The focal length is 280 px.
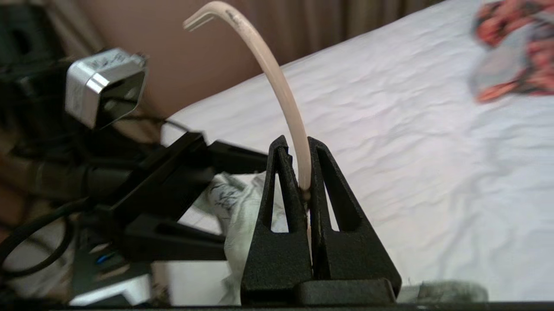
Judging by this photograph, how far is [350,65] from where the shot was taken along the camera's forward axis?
2.747ft

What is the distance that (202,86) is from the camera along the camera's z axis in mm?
1639

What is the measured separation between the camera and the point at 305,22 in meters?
1.549

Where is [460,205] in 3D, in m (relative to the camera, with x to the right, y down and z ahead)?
(0.337, 0.090, 0.502)

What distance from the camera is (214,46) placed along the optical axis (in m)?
1.503

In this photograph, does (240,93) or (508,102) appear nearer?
(508,102)

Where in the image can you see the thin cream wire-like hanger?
(277,86)

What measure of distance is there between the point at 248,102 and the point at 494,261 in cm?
68.2

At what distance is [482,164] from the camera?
21.04 inches

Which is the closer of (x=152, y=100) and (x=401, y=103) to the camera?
(x=401, y=103)

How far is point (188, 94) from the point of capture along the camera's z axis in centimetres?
165.0

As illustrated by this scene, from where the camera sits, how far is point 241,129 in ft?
2.573

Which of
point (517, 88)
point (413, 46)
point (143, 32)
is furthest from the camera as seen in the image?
point (143, 32)

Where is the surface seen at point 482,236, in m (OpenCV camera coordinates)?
(0.347, 0.134, 0.459)

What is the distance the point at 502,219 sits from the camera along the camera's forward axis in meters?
0.466

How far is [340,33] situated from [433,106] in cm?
116.7

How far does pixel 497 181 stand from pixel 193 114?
31.03 inches

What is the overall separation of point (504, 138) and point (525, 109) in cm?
9.3
